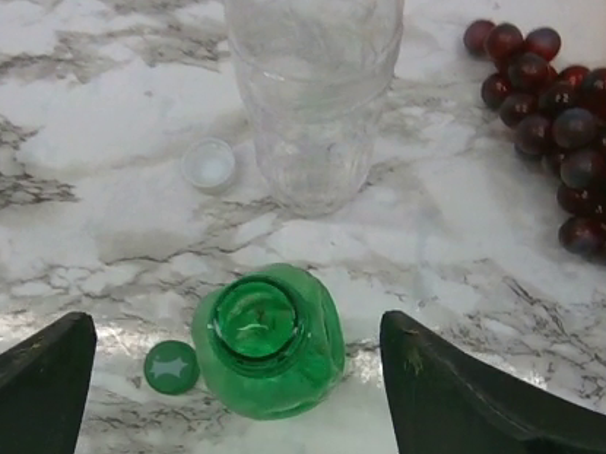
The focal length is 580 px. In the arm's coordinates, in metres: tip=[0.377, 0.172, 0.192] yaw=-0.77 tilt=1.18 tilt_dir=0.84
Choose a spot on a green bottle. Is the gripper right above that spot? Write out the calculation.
Green bottle: at (269, 342)
Where the gripper would land: (245, 341)
Gap right in the image ≈ 0.007 m
Gap up in the image ≈ 0.000 m
Image right, in the arm's axes = (cos(yaw), sin(yaw)) = (cos(-0.77), sin(-0.77)) = (0.718, -0.696)
Image up, in the arm's axes = (-sin(yaw), cos(yaw)) = (0.696, 0.718)
Move = gap right · image right + gap up · image up = 0.007 · (0.718, -0.696) + 0.000 · (0.696, 0.718) = (0.005, -0.005) m
New position = tip + move = (0.377, 0.172) + (0.005, -0.005) = (0.382, 0.167) m
Distance to move = √(0.005² + (-0.005)²) = 0.007 m
Lined up (within 0.02 m)? 0.007 < 0.02, so yes
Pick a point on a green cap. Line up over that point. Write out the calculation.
Green cap: at (171, 368)
Where the gripper would land: (245, 341)
Gap right in the image ≈ -0.056 m
Gap up in the image ≈ 0.007 m (measured in the arm's xy plane; from this camera angle, the point appears below the landing spot)
Image right, in the arm's axes = (cos(yaw), sin(yaw)) = (cos(-0.77), sin(-0.77)) = (0.718, -0.696)
Image up, in the arm's axes = (-sin(yaw), cos(yaw)) = (0.696, 0.718)
Move = gap right · image right + gap up · image up = -0.056 · (0.718, -0.696) + 0.007 · (0.696, 0.718) = (-0.035, 0.044) m
New position = tip + move = (0.377, 0.172) + (-0.035, 0.044) = (0.342, 0.216) m
Distance to move = √((-0.035)² + 0.044²) = 0.056 m
Already lined up (within 0.02 m)? 0.056 ≥ 0.02, so no
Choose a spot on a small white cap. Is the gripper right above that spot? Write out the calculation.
Small white cap: at (206, 161)
Where the gripper would land: (245, 341)
Gap right in the image ≈ -0.039 m
Gap up in the image ≈ 0.131 m
Image right, in the arm's axes = (cos(yaw), sin(yaw)) = (cos(-0.77), sin(-0.77)) = (0.718, -0.696)
Image up, in the arm's axes = (-sin(yaw), cos(yaw)) = (0.696, 0.718)
Move = gap right · image right + gap up · image up = -0.039 · (0.718, -0.696) + 0.131 · (0.696, 0.718) = (0.063, 0.121) m
New position = tip + move = (0.377, 0.172) + (0.063, 0.121) = (0.440, 0.293) m
Distance to move = √(0.063² + 0.121²) = 0.136 m
Lined up (within 0.02 m)? 0.136 ≥ 0.02, so no
